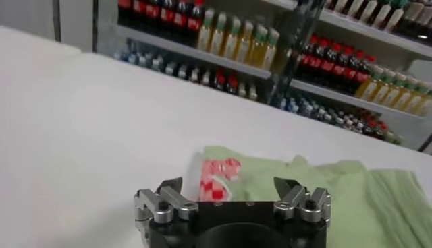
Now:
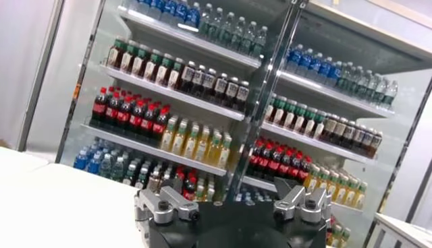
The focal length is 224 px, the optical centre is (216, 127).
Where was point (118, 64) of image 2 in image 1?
out of view
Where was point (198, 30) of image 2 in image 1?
out of view
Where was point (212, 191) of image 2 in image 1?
[254, 95]
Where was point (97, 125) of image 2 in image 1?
[126, 23]
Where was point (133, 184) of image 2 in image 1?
hidden
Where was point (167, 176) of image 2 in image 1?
[206, 80]
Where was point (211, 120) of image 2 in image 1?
[253, 14]
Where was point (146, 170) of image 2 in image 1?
[183, 73]
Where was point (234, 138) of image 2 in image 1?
[282, 33]
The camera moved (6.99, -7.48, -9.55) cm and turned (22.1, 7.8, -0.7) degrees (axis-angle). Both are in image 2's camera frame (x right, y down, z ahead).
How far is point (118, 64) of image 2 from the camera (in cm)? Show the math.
In image 1: out of view, so can't triangulate
Depth ≈ 130.8 cm
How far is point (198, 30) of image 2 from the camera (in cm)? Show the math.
In image 1: out of view, so can't triangulate
Depth ≈ 136.0 cm
